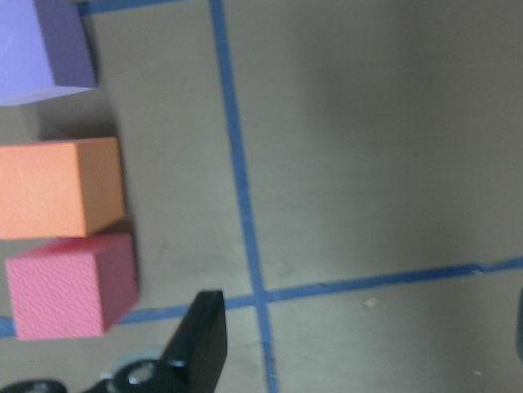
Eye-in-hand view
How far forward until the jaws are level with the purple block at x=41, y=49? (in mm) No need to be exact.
146 millimetres
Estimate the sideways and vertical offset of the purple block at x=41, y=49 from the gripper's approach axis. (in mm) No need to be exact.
left 190 millimetres / up 89 millimetres
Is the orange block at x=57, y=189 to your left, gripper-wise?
yep
